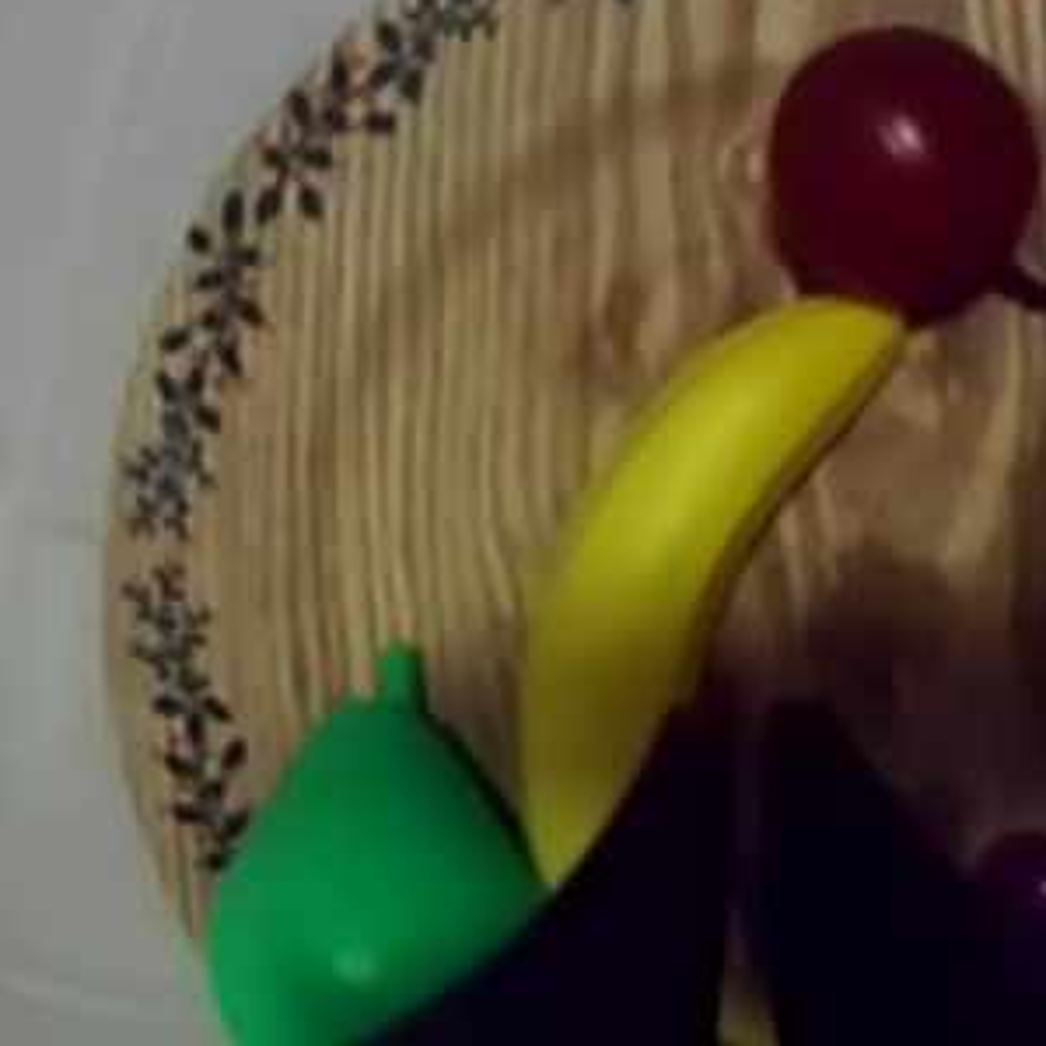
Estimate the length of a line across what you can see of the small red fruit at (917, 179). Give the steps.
Physical span ≈ 5.6 cm
Endpoints: (897, 25), (936, 320)
Span in the image = √((936 − 897)² + (320 − 25)²) = 298 px
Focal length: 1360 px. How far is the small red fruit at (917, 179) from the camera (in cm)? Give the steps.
Distance from the camera = focal length × physical span ÷ span in the image = 1360 × 5.6 ÷ 298 = 25.6 cm
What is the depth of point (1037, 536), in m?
0.269
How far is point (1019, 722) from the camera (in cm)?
26.9
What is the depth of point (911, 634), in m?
0.275
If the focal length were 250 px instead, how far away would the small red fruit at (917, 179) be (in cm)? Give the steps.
Distance from the camera = focal length × physical span ÷ span in the image = 250 × 5.6 ÷ 298 = 4.7 cm
